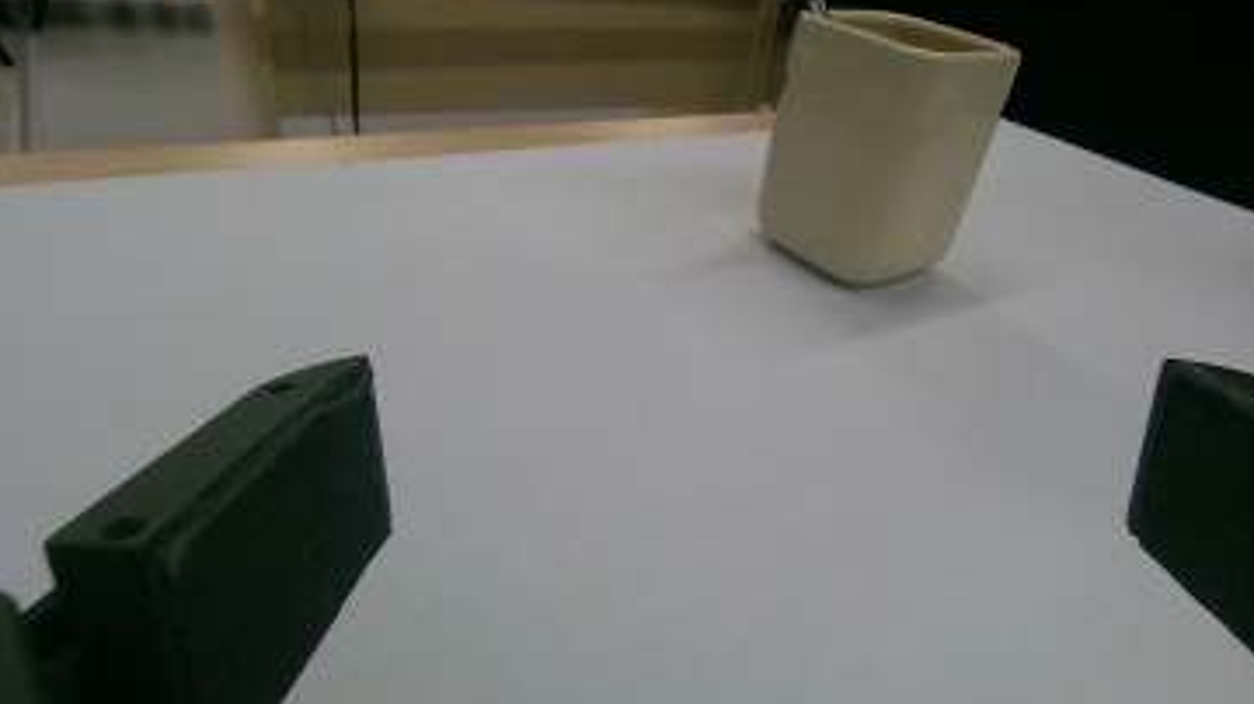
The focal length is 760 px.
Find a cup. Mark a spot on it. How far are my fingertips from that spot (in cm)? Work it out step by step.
Where the fingertips would meet: pixel (746, 386), depth ~ 11.2 cm
Cup: pixel (883, 144), depth ~ 31.6 cm
Ahead = object depth - fingertip depth = 31.6 - 11.2 = 20.4 cm
Right of the fingertips ~ 7.6 cm
Down from the fingertips ~ -9.8 cm
Straight-line distance = sqrt(ahead**2 + right**2 + down**2) = sqrt(20.4**2 + 7.6**2 + (-9.8)**2) = 23.9 cm
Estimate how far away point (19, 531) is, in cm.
18.6
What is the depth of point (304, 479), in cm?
7.4
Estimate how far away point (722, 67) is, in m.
1.960
